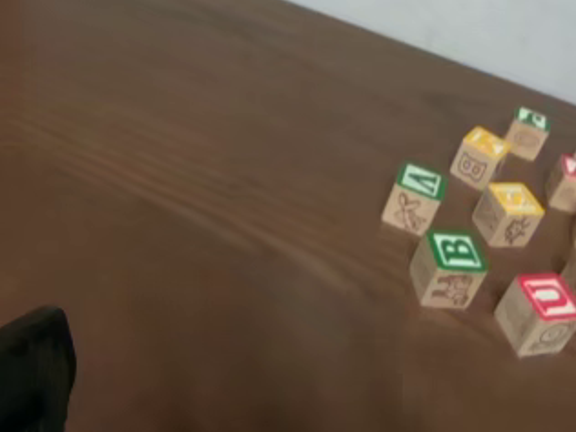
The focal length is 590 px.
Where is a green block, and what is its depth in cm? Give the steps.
Pixel: (425, 183)
Opposite edges: (399, 171), (445, 190)
Apparent span = sqrt((445 - 399)^2 + (190 - 171)^2) = 50 px
Real span: about 3.0 cm
Depth = focal length * real span / apparent span = 590 * 3.0 / 50 = 35.4 cm
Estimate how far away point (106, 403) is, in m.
0.237
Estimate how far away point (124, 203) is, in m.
0.330
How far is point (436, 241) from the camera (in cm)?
32.6
